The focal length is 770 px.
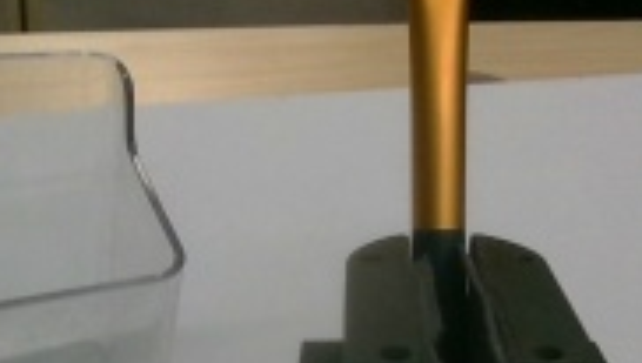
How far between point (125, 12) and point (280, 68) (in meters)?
1.320

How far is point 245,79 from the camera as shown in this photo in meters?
0.419

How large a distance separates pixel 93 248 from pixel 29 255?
0.016 metres

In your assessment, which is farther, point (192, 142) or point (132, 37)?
point (132, 37)

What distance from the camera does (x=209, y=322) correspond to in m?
0.257

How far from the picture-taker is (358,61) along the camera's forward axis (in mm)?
459

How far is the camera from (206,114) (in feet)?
1.156

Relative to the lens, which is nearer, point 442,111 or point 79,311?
point 442,111

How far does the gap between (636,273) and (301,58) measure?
22.3 centimetres

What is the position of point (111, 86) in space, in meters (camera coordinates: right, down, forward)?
(-0.048, -0.021, 0.182)

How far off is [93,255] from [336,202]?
133mm

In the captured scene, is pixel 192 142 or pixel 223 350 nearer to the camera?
pixel 223 350

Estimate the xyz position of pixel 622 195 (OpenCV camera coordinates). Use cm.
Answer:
(15.0, 0.7, 37.3)

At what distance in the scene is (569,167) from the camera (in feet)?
1.262

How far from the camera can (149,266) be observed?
173 mm

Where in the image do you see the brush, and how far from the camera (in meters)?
(439, 96), 0.088 meters

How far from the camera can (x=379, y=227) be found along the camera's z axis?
12.40 inches

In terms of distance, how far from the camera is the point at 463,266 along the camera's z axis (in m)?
0.090
